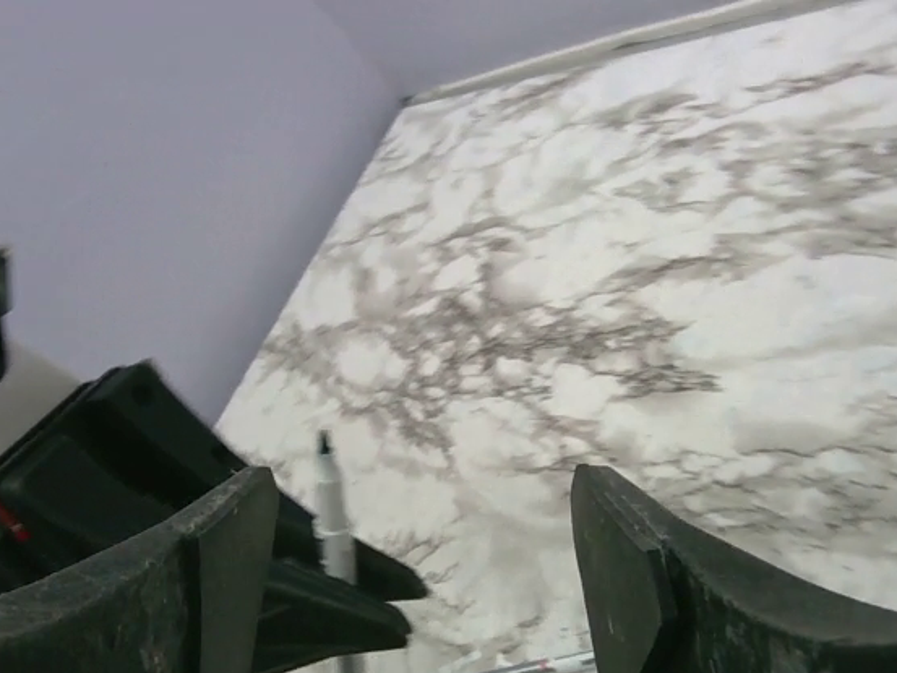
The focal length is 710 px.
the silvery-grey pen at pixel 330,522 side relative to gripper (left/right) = Left
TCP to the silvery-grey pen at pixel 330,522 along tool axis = 2.8 centimetres
